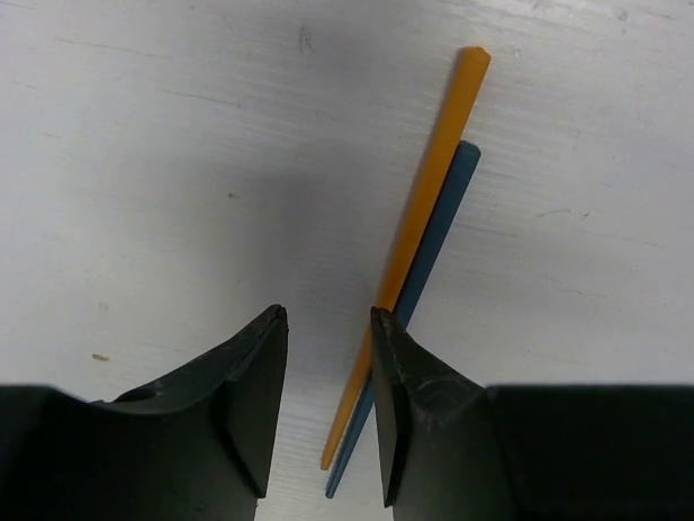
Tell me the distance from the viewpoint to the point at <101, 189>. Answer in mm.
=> That's 143 mm.
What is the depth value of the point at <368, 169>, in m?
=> The camera is 0.13 m from the point at <368, 169>.
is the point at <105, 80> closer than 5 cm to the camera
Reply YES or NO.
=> NO
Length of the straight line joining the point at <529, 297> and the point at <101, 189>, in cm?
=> roughly 15 cm
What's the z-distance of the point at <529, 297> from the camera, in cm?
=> 15 cm or so.
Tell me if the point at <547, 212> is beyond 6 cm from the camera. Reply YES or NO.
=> YES
